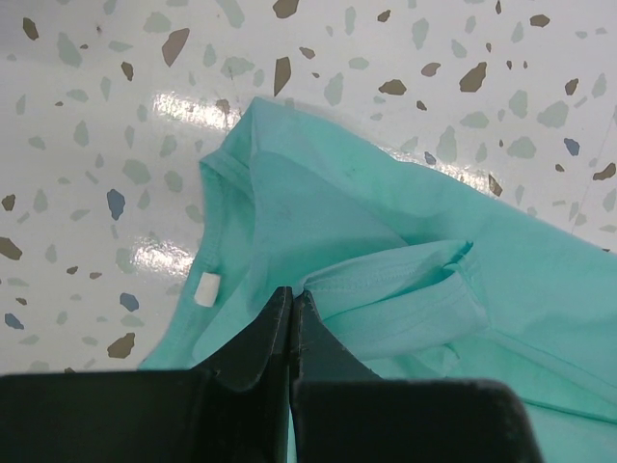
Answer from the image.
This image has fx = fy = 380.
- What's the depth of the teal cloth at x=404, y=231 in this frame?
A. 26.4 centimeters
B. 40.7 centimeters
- A
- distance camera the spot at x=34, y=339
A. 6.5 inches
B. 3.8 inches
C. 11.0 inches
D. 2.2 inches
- C
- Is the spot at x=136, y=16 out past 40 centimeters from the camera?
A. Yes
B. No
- B
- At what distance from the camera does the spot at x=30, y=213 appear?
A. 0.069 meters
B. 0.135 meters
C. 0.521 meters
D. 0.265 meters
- D
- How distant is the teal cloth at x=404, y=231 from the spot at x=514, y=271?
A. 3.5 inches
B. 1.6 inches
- A
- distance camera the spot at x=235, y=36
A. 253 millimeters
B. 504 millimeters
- A
